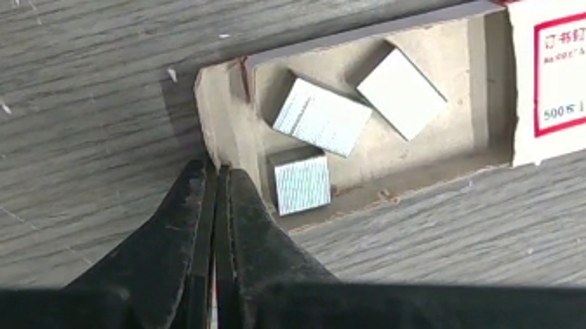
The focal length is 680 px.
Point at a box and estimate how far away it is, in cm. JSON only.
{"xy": [578, 61], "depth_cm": 15.0}
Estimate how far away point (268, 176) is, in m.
0.152
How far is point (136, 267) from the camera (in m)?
0.089
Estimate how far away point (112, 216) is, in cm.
15.0
